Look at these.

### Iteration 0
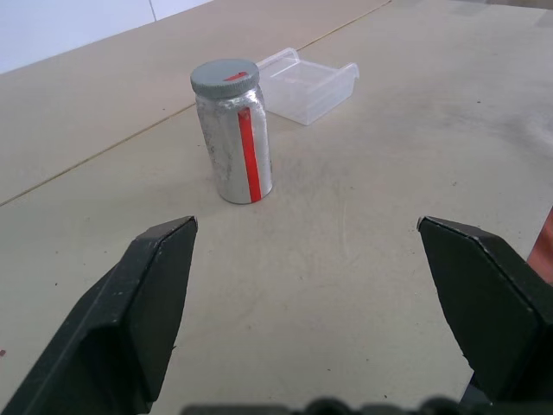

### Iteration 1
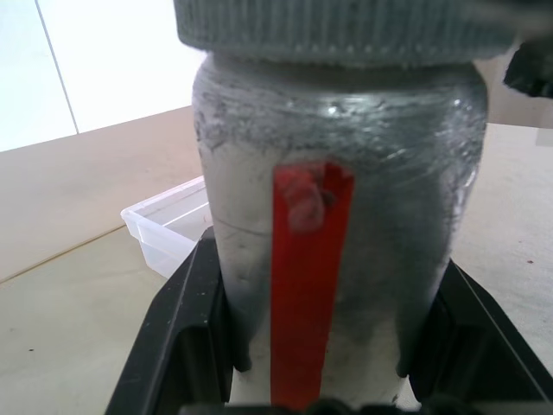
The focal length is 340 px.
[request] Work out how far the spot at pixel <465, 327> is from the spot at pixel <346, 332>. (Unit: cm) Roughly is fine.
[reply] 2
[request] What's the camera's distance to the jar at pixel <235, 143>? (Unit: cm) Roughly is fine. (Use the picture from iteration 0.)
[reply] 26
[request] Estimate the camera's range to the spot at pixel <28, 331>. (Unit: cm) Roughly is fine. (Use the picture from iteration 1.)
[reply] 20
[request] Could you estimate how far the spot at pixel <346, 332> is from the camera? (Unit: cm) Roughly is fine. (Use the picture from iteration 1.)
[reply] 6
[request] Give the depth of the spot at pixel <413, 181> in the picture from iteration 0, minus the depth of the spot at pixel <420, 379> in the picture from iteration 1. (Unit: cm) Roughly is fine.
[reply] 23
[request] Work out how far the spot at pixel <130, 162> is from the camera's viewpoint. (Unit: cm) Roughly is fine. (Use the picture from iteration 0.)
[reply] 37
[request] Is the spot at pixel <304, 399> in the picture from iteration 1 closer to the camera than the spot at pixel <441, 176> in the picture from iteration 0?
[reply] Yes
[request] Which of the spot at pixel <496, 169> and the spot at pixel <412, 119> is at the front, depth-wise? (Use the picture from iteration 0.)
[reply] spot at pixel <496, 169>
